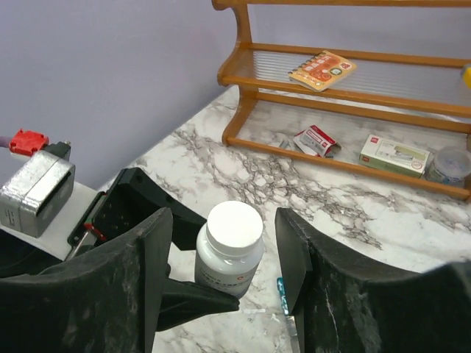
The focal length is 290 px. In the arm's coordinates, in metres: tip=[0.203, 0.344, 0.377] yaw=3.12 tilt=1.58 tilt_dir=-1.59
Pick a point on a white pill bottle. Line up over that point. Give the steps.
White pill bottle: pixel (229, 240)
Spot straight below the gripper: (242, 260)
Offset right in the picture ≈ -0.006 m
Offset up in the picture ≈ 0.009 m
Picture right, in the arm's axes = (cos(yaw), sin(yaw)) = (cos(3.12), sin(3.12)) = (-1.000, 0.022)
Picture up, in the arm's axes = (-sin(yaw), cos(yaw)) = (-0.022, -1.000)
Move = offset right × picture right + offset up × picture up = -0.006 × (-1.000, 0.022) + 0.009 × (-0.022, -1.000) = (0.006, -0.009) m
New position = tip + move = (0.203, 0.344) + (0.006, -0.009) = (0.209, 0.335) m
Distance to move = √(0.006² + (-0.009)²) = 0.011 m
Already lined up (within 0.02 m)? 0.011 < 0.02, so yes
